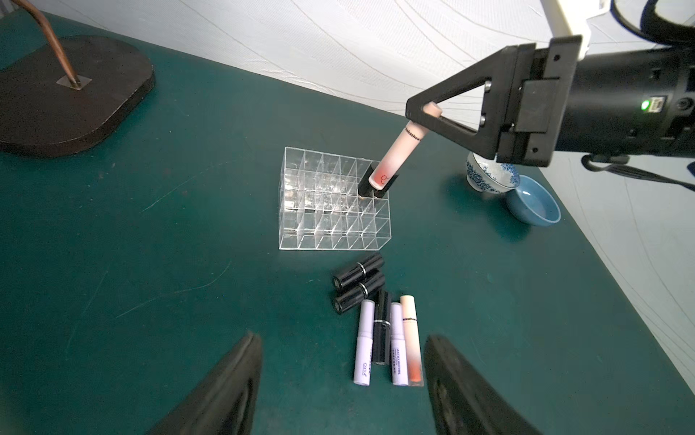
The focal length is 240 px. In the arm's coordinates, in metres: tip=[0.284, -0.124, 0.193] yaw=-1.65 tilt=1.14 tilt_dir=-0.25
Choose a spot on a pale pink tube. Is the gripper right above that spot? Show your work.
Pale pink tube: pixel (413, 132)
Spot straight below the gripper: (278, 382)
Gap right in the picture ≈ 0.063 m
Gap up in the picture ≈ 0.155 m
Picture right, in the arm's axes = (cos(yaw), sin(yaw)) = (cos(-1.65), sin(-1.65)) = (-0.079, -0.997)
Picture up, in the arm's axes = (-sin(yaw), cos(yaw)) = (0.997, -0.079)
Move = gap right × picture right + gap up × picture up = 0.063 × (-0.079, -0.997) + 0.155 × (0.997, -0.079) = (0.150, -0.075) m
Goal = tip + move = (0.284, -0.124) + (0.150, -0.075) = (0.434, -0.199) m
Distance to move = √(0.150² + (-0.075)²) = 0.168 m
Lined up (within 0.02 m)? 0.168 ≥ 0.02, so no
